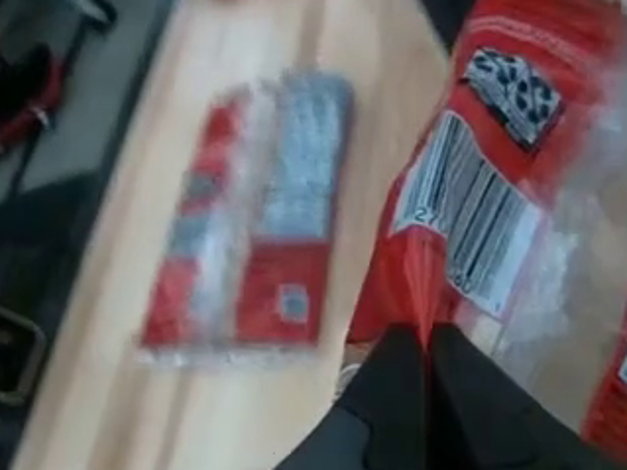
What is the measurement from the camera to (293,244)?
307mm

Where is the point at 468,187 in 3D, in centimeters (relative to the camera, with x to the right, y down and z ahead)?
(3.3, -1.0, 13.5)

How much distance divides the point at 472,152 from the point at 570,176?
0.093ft

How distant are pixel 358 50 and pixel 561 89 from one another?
234mm

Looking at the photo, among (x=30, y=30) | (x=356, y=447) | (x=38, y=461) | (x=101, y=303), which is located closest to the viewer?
(x=356, y=447)

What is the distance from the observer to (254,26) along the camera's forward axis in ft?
1.447

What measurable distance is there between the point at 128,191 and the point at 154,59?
122 mm

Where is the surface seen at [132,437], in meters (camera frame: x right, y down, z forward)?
(-0.088, 0.100, 0.316)

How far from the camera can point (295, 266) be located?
0.987 ft

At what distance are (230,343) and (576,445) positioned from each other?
0.248m

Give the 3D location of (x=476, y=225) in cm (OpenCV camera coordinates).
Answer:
(3.5, -0.2, 13.4)

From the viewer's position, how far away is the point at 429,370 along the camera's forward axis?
87mm

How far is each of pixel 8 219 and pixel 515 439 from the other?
1.560 ft

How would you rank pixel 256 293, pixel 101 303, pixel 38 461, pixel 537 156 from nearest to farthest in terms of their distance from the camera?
pixel 537 156 → pixel 256 293 → pixel 38 461 → pixel 101 303

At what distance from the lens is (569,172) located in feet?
0.489

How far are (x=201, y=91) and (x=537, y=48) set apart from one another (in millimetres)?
309

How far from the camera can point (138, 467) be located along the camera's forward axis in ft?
1.001

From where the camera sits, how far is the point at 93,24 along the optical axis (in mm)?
2368

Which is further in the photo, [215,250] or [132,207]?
[132,207]

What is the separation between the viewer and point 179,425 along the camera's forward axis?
1.003 ft

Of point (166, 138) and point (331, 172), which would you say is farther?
point (166, 138)

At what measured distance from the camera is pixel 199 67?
17.69 inches

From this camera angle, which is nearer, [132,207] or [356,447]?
[356,447]
